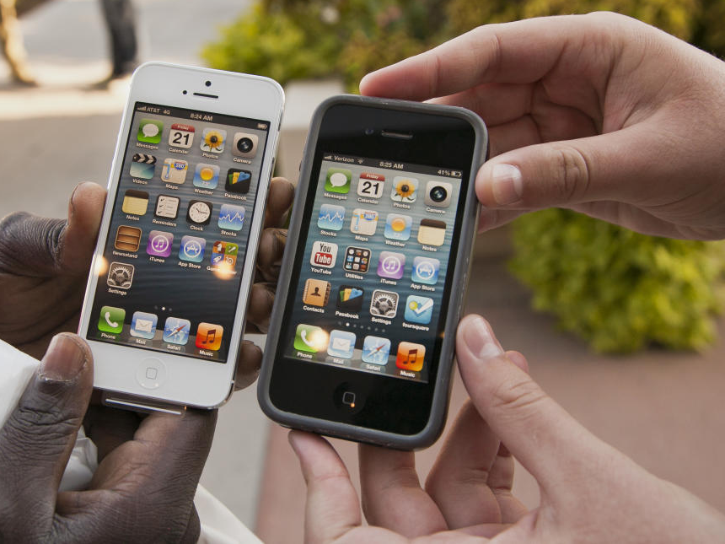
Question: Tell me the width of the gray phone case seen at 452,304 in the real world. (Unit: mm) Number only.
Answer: 62

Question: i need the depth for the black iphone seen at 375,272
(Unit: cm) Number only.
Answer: 35.8

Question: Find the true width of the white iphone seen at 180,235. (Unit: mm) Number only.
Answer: 56

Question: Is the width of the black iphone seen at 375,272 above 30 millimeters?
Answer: Yep.

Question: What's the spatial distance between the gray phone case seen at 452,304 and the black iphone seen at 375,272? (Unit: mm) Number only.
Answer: 29

